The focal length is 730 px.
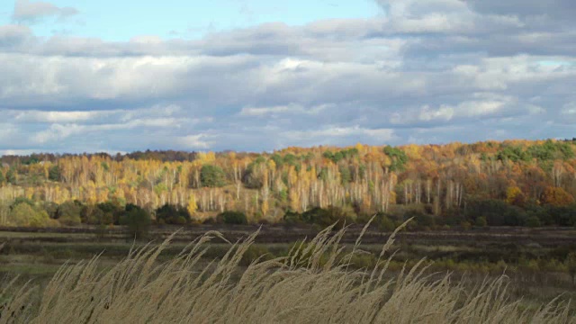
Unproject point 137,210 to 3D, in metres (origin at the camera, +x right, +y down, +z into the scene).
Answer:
(-13.65, 4.36, 65.75)

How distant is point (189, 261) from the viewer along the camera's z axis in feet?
21.2

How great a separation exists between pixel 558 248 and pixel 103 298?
4562 centimetres

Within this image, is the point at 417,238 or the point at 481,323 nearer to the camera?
the point at 481,323

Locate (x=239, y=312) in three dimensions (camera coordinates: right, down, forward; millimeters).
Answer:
(-422, 1320, 6359)

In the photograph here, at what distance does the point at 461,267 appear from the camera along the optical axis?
36.6 m

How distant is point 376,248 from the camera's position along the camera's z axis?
169ft

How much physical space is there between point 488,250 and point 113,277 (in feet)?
154

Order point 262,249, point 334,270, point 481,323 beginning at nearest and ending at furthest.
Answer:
1. point 334,270
2. point 481,323
3. point 262,249

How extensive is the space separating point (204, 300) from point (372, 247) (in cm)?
4878

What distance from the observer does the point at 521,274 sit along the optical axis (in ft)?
107

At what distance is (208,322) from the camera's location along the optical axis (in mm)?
6082

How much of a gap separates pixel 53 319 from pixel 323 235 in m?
2.51

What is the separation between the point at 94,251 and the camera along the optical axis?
48781 millimetres

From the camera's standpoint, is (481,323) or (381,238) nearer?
(481,323)

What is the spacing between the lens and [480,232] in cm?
7894

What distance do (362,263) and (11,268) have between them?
53.3ft

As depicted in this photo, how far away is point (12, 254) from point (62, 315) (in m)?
39.7

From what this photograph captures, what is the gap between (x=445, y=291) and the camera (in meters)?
7.73

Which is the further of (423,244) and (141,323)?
(423,244)

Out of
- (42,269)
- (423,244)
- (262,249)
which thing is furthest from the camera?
(423,244)

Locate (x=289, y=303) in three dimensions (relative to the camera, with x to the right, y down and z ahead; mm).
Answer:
(11, 1181, 6051)

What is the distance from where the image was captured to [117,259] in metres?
37.4
